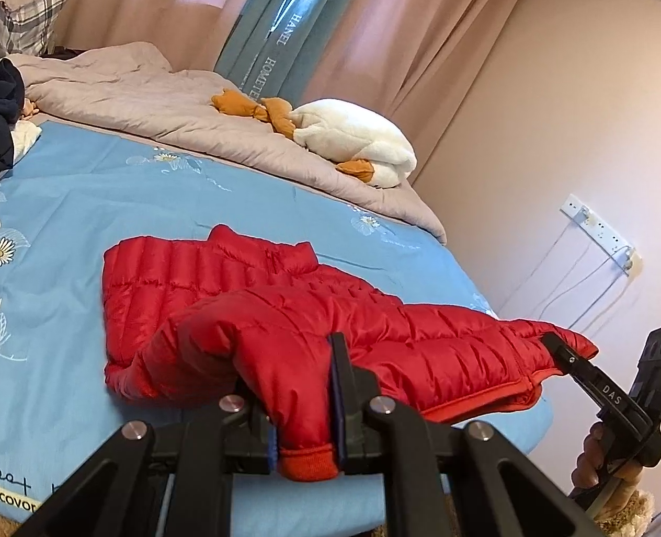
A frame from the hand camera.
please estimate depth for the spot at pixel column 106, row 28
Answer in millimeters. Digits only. 852
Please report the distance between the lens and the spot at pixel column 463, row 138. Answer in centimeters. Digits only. 157
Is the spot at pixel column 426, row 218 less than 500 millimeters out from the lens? No.
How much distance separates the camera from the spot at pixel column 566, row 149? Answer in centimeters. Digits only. 102
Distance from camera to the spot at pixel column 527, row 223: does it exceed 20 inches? Yes.
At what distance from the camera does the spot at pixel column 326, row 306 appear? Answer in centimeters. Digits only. 14
